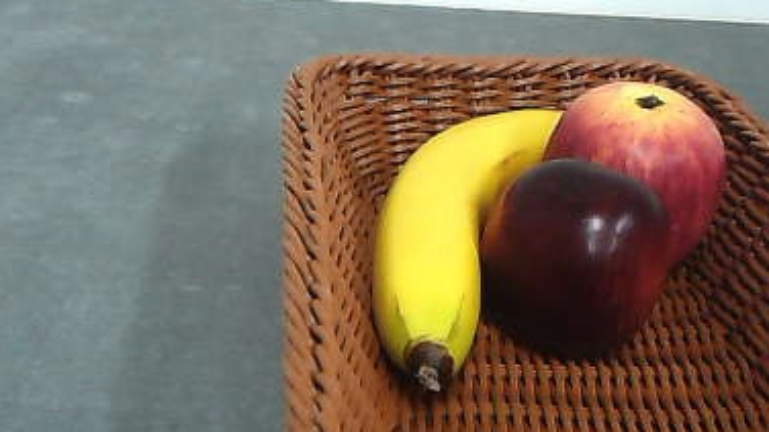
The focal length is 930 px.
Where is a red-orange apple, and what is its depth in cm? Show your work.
Position in the image: (637, 127)
Opposite edges: (579, 96), (714, 209)
Span in pixels = sqrt((714 - 579)^2 + (209 - 96)^2) = 176 px
Real span: about 6.6 cm
Distance = focal length * real span / span in pixels = 930 * 6.6 / 176 = 34.9 cm
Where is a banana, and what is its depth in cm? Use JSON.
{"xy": [455, 175], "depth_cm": 35.3}
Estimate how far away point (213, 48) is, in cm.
61.0
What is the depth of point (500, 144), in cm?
38.1
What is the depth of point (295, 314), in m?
0.26
